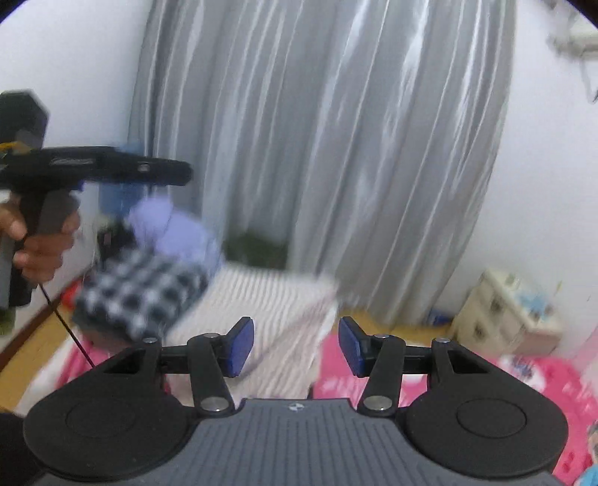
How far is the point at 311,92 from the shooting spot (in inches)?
44.73

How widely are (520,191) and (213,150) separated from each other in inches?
67.02

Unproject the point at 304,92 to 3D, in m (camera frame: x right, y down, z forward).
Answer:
(0.029, -0.764, 1.152)

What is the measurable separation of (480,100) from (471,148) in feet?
0.915

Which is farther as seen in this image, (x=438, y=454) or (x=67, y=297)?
(x=67, y=297)

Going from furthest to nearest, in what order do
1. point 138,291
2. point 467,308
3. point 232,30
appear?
point 467,308 > point 232,30 > point 138,291

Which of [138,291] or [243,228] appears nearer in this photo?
[138,291]

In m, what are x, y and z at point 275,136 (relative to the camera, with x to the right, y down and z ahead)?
(-0.112, -0.594, 1.306)

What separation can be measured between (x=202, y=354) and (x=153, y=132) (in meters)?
1.537

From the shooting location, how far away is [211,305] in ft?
1.478

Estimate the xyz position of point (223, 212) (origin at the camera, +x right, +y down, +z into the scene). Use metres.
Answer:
(-0.406, -0.228, 1.464)

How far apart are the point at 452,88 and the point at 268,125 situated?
3.141ft

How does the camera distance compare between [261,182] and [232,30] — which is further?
[261,182]

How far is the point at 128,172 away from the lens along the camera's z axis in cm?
13.9

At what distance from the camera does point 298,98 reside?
1172 mm

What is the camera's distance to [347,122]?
3.862 feet

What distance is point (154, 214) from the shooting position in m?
1.001

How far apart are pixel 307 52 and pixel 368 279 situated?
1261 millimetres

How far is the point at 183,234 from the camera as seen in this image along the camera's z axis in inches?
40.98

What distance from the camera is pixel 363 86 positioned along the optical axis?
1064 millimetres

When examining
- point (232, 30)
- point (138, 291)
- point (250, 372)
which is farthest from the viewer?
point (232, 30)

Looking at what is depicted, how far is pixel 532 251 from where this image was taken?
127.2cm

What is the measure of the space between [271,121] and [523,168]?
4.679ft
